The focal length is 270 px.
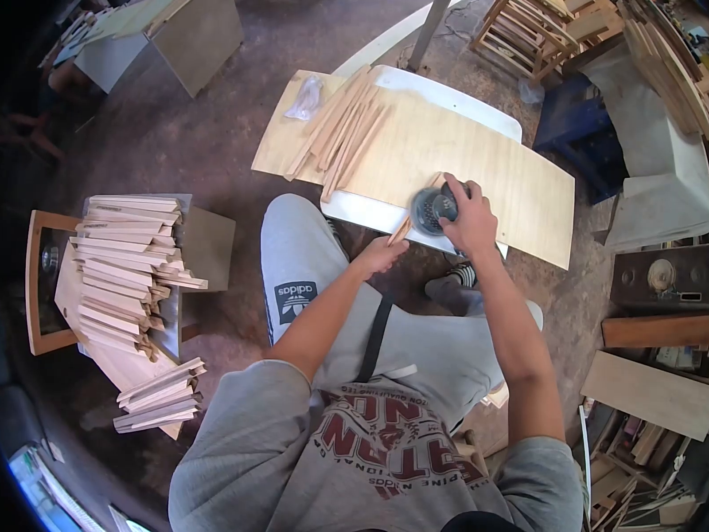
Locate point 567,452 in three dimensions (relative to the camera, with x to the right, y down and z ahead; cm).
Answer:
(24.2, 21.7, 18.6)

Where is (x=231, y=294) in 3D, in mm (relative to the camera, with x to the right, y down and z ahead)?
(-492, 109, 1006)

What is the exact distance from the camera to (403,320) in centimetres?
52.5

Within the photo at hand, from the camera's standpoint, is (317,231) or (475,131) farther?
(475,131)

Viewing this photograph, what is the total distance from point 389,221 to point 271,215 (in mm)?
267

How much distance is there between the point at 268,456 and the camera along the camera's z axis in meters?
0.188

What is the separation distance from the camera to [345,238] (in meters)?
1.065

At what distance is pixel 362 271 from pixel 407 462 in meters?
0.350

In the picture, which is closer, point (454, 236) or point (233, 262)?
point (454, 236)

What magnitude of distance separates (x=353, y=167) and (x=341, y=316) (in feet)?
1.132

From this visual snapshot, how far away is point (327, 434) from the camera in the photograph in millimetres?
263

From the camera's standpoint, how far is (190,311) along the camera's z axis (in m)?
0.971

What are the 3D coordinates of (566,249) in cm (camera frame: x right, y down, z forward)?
(66.0, -6.3, 66.6)

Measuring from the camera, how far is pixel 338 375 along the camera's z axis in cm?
43.3

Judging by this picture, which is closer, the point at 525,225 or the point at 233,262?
the point at 525,225

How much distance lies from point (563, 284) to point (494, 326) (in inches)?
45.51

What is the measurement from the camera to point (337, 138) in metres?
0.595

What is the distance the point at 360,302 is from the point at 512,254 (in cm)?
92.5

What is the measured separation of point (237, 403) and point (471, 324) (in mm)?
476

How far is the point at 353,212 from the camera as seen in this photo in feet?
2.044

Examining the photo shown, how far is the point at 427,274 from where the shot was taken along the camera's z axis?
3.461 ft

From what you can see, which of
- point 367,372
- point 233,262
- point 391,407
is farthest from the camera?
point 233,262

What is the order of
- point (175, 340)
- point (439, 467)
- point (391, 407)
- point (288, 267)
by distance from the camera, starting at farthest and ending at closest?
point (175, 340), point (288, 267), point (391, 407), point (439, 467)
